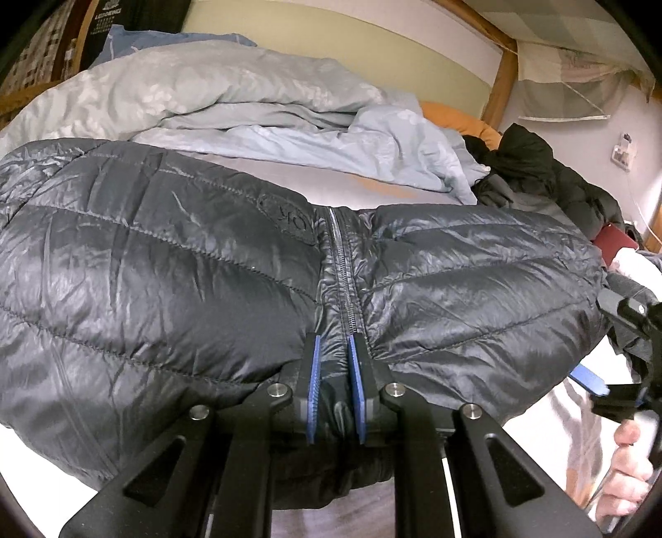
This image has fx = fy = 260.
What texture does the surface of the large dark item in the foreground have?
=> It is shiny and puffy, with stitched lines dividing it into quilted sections.
Which has the larger depth value, the bed at pixel (372, 195) or the pale blue duvet at pixel (248, 108)? Reply in plain English.
=> The pale blue duvet is deeper.
Between the jacket at pixel (166, 290) and the zip at pixel (346, 286), what's the distance? Reply in plain English.
=> It comes to 3.4 in.
i need the depth for pixel (178, 275)
Reply in plain English.
=> About 3.5 in.
Need depth of the jacket at pixel (166, 290) from the camera. Reply in plain English.
=> Somewhere near 3.2 in.
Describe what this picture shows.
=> A gripper with two black fingers reaches towards a dark padded jacket spread on a bed, with rumpled pale bedding behind it and part of a person's hand at the lower right.
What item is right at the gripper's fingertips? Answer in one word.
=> Jacket
